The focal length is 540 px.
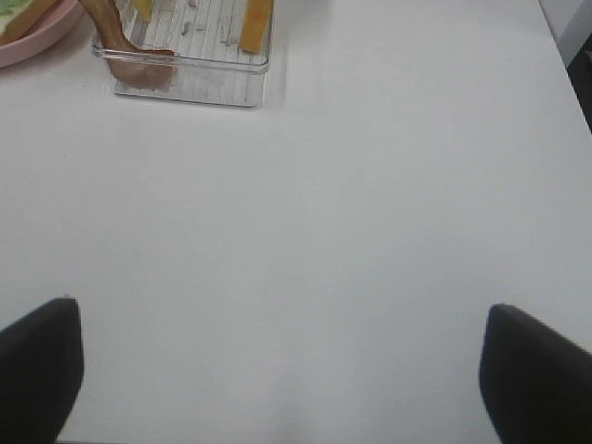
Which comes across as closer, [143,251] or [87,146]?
[143,251]

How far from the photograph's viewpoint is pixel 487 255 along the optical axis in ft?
1.292

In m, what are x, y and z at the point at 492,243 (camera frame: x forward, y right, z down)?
(0.399, 0.143, 0.015)

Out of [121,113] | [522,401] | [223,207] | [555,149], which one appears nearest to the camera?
[522,401]

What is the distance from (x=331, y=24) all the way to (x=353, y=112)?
0.112 m

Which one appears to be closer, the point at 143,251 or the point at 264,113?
the point at 143,251

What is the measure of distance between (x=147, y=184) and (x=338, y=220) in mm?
141

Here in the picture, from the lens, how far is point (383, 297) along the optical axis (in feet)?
1.203

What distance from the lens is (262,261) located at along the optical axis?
370mm

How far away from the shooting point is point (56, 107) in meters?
0.421

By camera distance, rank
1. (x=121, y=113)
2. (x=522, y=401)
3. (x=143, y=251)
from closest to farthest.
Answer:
(x=522, y=401)
(x=143, y=251)
(x=121, y=113)

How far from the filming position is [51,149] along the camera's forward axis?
1.309 ft

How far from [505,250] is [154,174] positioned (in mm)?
262

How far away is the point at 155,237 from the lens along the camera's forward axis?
0.371 m

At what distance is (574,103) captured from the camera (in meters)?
0.488

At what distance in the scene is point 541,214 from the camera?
0.418m

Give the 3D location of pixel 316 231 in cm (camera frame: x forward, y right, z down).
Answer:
(38.8, 1.5, 0.7)

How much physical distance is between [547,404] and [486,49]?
47.9cm

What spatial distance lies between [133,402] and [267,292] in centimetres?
10.3

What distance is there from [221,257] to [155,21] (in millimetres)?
250

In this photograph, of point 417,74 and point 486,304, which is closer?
point 486,304

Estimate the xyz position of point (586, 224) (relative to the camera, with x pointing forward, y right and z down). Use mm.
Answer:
(418, 220, 2)

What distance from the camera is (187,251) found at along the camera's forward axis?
0.368 metres
